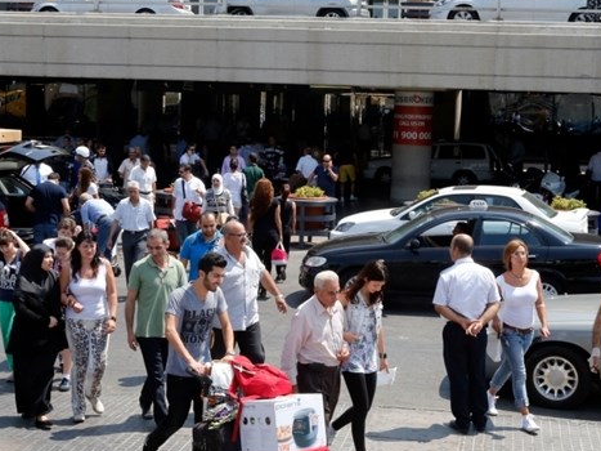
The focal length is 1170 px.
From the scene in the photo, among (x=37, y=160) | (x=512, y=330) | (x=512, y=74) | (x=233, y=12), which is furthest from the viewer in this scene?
(x=233, y=12)

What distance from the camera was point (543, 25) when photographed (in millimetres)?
24223

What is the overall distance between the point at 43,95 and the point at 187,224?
56.9 feet

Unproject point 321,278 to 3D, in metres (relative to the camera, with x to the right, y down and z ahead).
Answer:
(0.14, 0.37, 8.19)

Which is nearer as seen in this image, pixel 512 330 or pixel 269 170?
pixel 512 330

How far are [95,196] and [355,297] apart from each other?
7405mm

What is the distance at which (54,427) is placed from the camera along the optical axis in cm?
939

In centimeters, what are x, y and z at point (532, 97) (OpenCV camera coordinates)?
(671, -371, 3411)

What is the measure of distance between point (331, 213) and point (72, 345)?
11.0 meters

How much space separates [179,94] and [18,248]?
2425 centimetres

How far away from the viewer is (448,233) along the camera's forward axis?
15.0m

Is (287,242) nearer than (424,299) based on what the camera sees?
No

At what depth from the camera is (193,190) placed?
1742 centimetres

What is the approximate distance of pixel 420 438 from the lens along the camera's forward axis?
9454 millimetres

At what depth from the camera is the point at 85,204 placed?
14.5 meters

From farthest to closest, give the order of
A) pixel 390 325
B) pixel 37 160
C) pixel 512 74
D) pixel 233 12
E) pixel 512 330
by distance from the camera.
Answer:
pixel 233 12, pixel 512 74, pixel 37 160, pixel 390 325, pixel 512 330

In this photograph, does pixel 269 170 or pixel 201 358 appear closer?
pixel 201 358

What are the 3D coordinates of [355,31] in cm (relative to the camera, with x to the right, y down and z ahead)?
(117, -409, 2475)

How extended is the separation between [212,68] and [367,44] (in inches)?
135

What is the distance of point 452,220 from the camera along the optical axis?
591 inches

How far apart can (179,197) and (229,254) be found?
8.04 m

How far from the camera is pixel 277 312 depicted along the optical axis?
48.5ft

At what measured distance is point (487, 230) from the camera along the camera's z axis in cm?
1504
